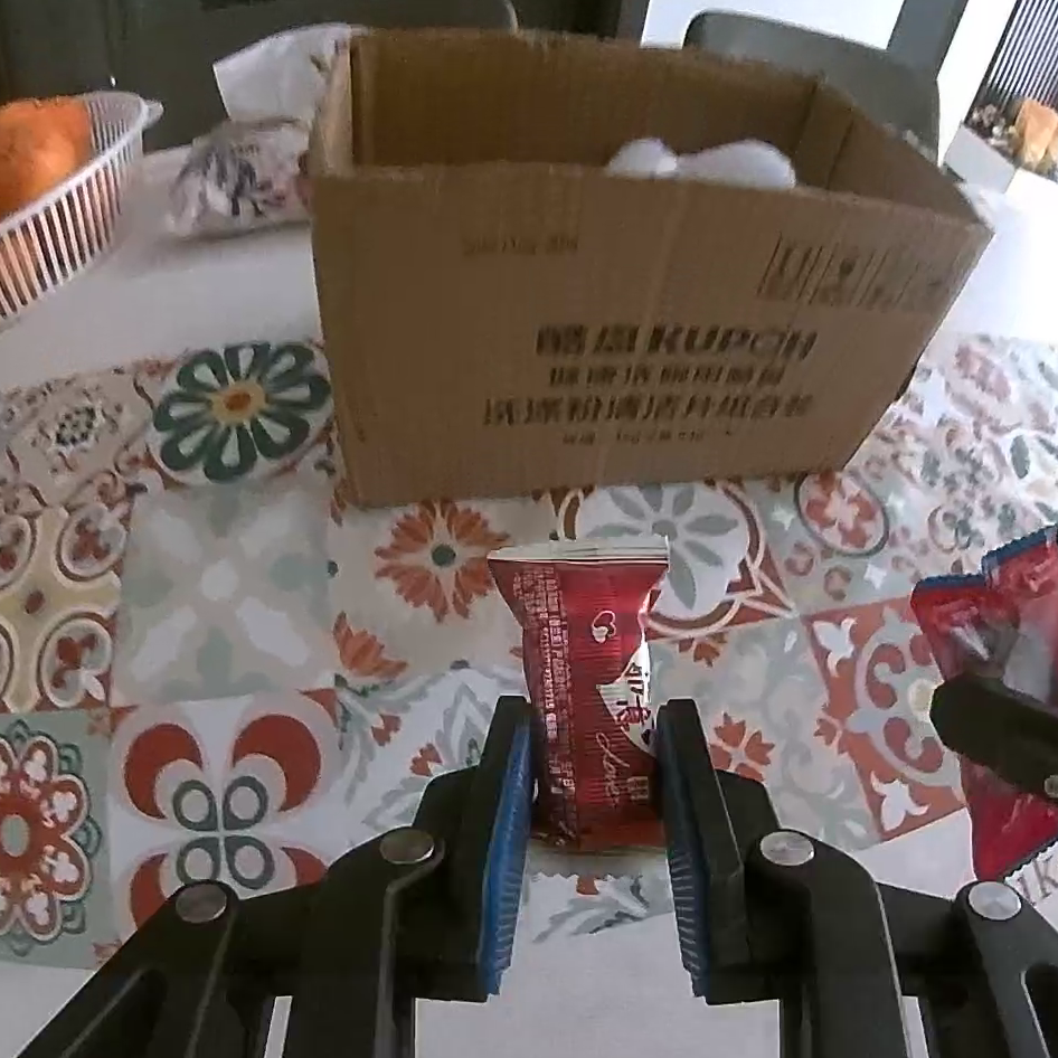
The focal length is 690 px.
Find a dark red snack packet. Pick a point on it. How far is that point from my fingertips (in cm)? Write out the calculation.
Where the fingertips would meet: at (593, 725), depth ≈ 13.1 cm
Dark red snack packet: at (587, 682), depth ≈ 11.4 cm
Forward = object depth − fingertip depth = 11.4 − 13.1 = -1.7 cm
Right of the fingertips ≈ -0.1 cm
Down from the fingertips ≈ -1.2 cm
Total distance = √(forward² + right² + down²) = √((-1.7)² + (-0.1)² + (-1.2)²) = 2.1 cm
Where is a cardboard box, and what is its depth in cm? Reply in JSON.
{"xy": [638, 286], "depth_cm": 20.2}
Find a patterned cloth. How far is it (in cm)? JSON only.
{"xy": [46, 682], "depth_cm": 20.5}
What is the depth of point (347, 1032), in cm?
5.0
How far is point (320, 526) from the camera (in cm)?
26.7
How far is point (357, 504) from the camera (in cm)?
27.5
